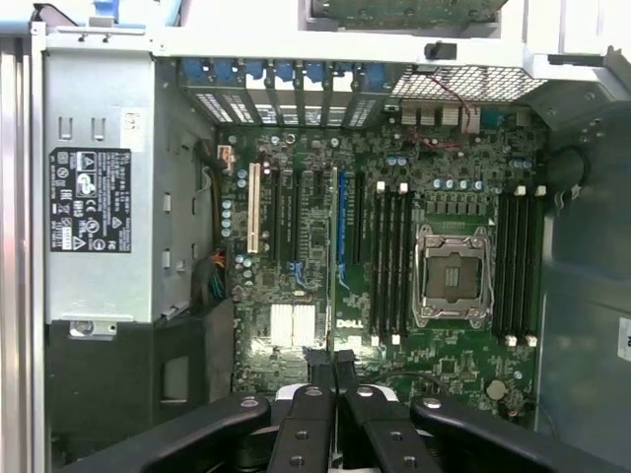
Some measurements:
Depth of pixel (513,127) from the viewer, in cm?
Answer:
37 cm
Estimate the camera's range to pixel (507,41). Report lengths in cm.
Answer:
23 cm
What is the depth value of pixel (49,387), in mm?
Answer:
242 mm
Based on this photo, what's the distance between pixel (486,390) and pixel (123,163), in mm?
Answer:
386 mm
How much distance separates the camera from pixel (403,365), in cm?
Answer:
39 cm
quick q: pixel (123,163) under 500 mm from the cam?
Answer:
yes
